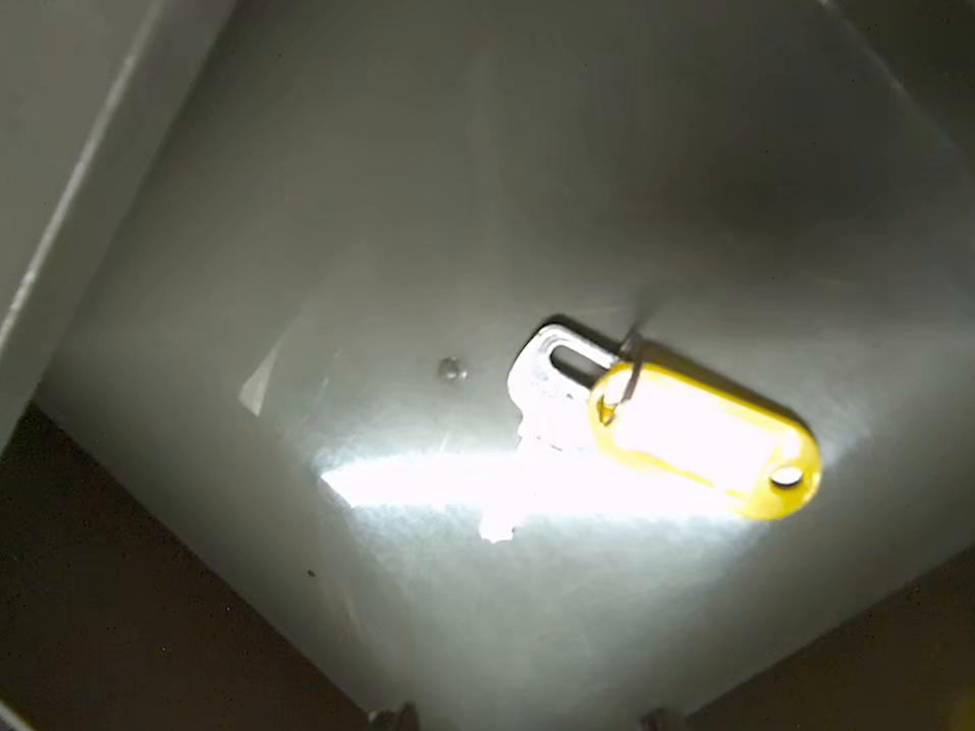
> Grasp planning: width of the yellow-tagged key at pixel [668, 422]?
1.9 centimeters
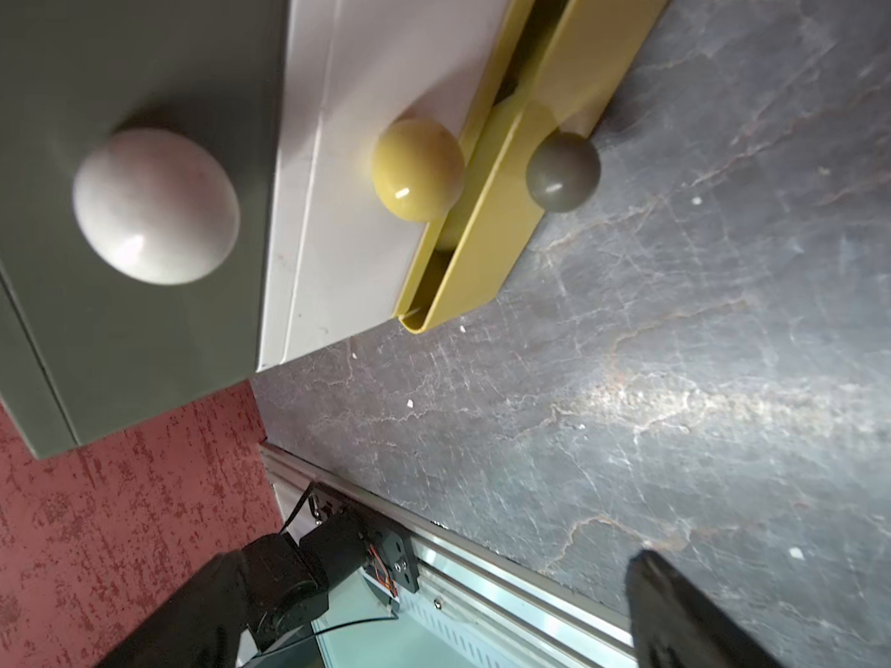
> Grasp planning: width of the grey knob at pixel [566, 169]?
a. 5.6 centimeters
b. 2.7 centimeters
b. 2.7 centimeters
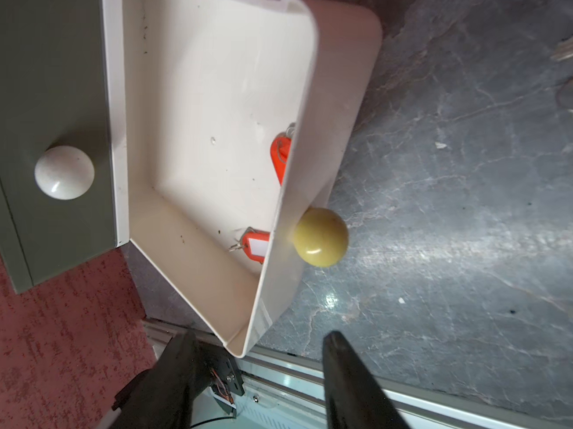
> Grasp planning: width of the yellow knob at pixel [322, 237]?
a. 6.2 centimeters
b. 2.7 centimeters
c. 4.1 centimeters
b. 2.7 centimeters
